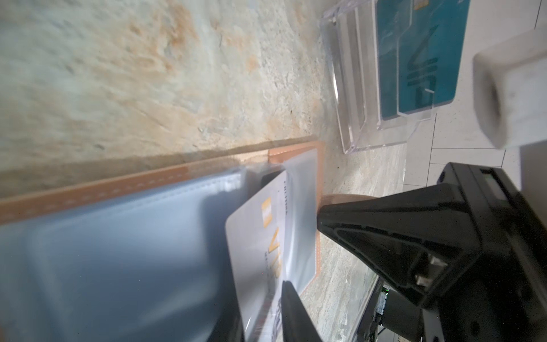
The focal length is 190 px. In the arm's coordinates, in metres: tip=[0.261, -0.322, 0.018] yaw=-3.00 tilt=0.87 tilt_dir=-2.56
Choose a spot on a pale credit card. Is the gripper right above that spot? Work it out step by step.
Pale credit card: pixel (257, 237)
Going straight down, the gripper lands at: (264, 287)
Offset right in the image ≈ -0.005 m
Offset up in the image ≈ 0.026 m
Image right, in the arm's axes = (cos(yaw), sin(yaw)) = (cos(-3.00), sin(-3.00)) = (-0.990, -0.141)
Image up, in the arm's axes = (-sin(yaw), cos(yaw)) = (0.141, -0.990)
Move = offset right × image right + offset up × image up = -0.005 × (-0.990, -0.141) + 0.026 × (0.141, -0.990) = (0.009, -0.025) m
New position = tip + move = (0.261, -0.322) + (0.009, -0.025) = (0.270, -0.347) m
Length of the move = √(0.009² + (-0.025)²) = 0.027 m
Lined up (within 0.02 m)? 0.027 ≥ 0.02, so no
